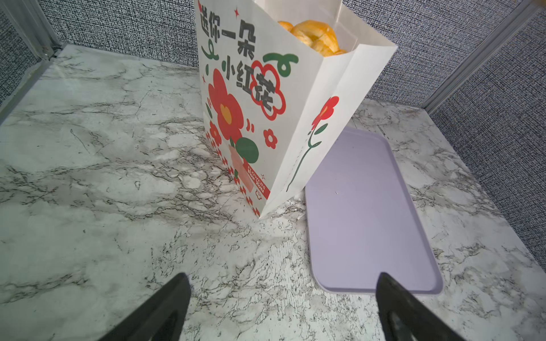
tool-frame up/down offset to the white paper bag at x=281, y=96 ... 0.070m up
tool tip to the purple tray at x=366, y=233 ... 0.338m
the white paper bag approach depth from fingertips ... 0.123m
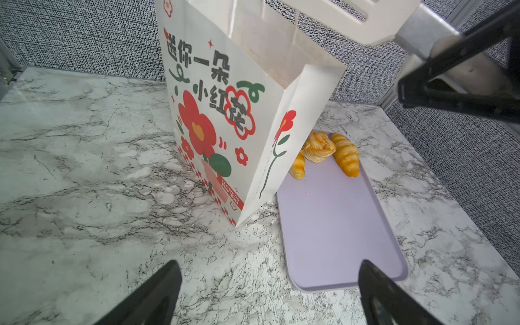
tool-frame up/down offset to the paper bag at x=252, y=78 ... 0.082m up
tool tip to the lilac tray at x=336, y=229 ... 0.337m
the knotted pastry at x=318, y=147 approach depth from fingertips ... 0.367m
